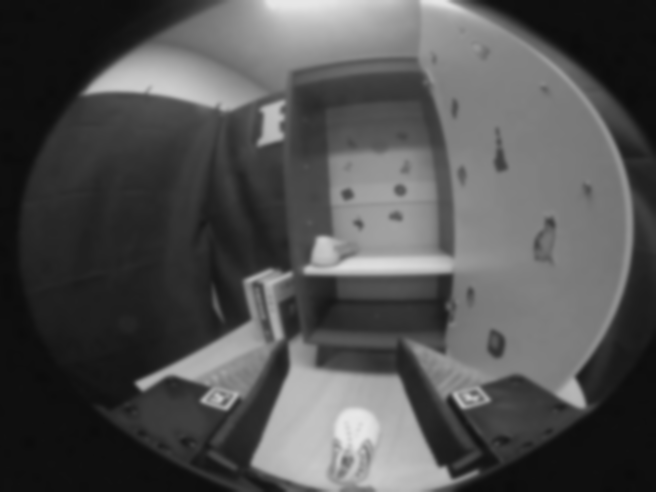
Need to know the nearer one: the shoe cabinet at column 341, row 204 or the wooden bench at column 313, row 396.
Pretty sure it's the wooden bench.
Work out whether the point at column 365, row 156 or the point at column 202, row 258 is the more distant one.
The more distant is the point at column 202, row 258.
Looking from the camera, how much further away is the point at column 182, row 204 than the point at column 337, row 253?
About 14.6 inches.
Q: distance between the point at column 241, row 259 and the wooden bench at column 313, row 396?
Around 29.9 inches.
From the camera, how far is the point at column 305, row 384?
Somewhere near 17.2 inches.
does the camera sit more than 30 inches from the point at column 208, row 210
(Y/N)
Y
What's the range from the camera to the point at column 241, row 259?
It's 38.6 inches away.
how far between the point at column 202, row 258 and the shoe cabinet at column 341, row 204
Roughly 28.1 inches in a straight line.
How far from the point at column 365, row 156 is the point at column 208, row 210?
Straight line: 31.0 inches.
